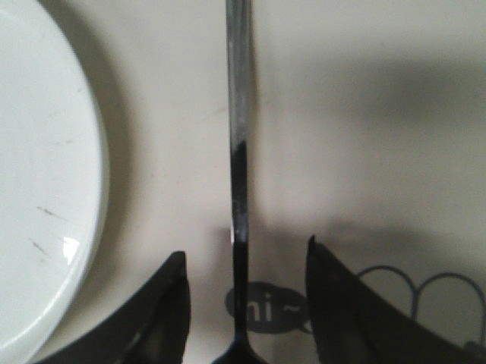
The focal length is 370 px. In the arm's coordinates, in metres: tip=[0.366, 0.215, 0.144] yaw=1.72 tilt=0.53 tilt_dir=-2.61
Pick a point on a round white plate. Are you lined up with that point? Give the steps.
Round white plate: pixel (53, 164)
Spot straight below the gripper: (263, 266)
Offset right in the image ≈ -0.081 m
Offset up in the image ≈ 0.040 m
Image right, in the arm's axes = (cos(yaw), sin(yaw)) = (cos(1.72), sin(1.72)) = (-0.149, 0.989)
Image up, in the arm's axes = (-sin(yaw), cos(yaw)) = (-0.989, -0.149)
Move = offset right · image right + offset up · image up = -0.081 · (-0.149, 0.989) + 0.040 · (-0.989, -0.149) = (-0.027, -0.086) m
Target = tip + move = (0.366, 0.215) + (-0.027, -0.086) = (0.339, 0.129) m
Distance to move = √((-0.027)² + (-0.086)²) = 0.090 m
Lined up (within 0.02 m)? 0.090 ≥ 0.02, so no
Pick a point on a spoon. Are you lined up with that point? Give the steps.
Spoon: pixel (240, 353)
Spot straight below the gripper: (263, 266)
Offset right in the image ≈ -0.011 m
Offset up in the image ≈ -0.032 m
Image right, in the arm's axes = (cos(yaw), sin(yaw)) = (cos(1.72), sin(1.72)) = (-0.149, 0.989)
Image up, in the arm's axes = (-sin(yaw), cos(yaw)) = (-0.989, -0.149)
Move = offset right · image right + offset up · image up = -0.011 · (-0.149, 0.989) + (-0.032) · (-0.989, -0.149) = (0.033, -0.006) m
Target = tip + move = (0.366, 0.215) + (0.033, -0.006) = (0.399, 0.209) m
Distance to move = √(0.033² + (-0.006)²) = 0.034 m
Lined up (within 0.02 m)? 0.034 ≥ 0.02, so no
